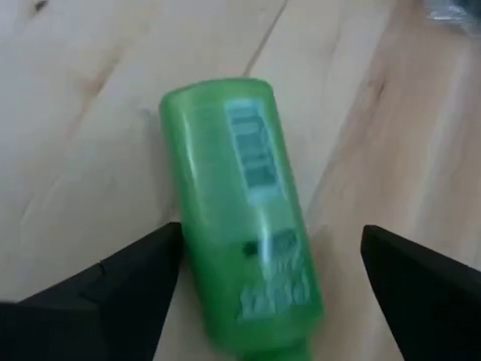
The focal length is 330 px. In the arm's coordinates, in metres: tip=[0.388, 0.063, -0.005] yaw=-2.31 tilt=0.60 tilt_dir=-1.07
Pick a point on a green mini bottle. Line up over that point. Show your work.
Green mini bottle: pixel (245, 231)
Going straight down, the gripper lands at: (272, 238)
Offset right in the picture: about -0.013 m
Offset up in the picture: about 0.001 m
Picture right, in the arm's axes = (cos(yaw), sin(yaw)) = (cos(-2.31), sin(-2.31)) = (-0.674, -0.739)
Picture up, in the arm's axes = (-sin(yaw), cos(yaw)) = (0.739, -0.674)
Move = offset right * picture right + offset up * picture up = -0.013 * (-0.674, -0.739) + 0.001 * (0.739, -0.674) = (0.010, 0.009) m
Goal = tip + move = (0.388, 0.063) + (0.010, 0.009) = (0.398, 0.072) m
Length of the move = sqrt(0.010^2 + 0.009^2) = 0.013 m
Already lined up (within 0.02 m)? 0.013 < 0.02, so yes
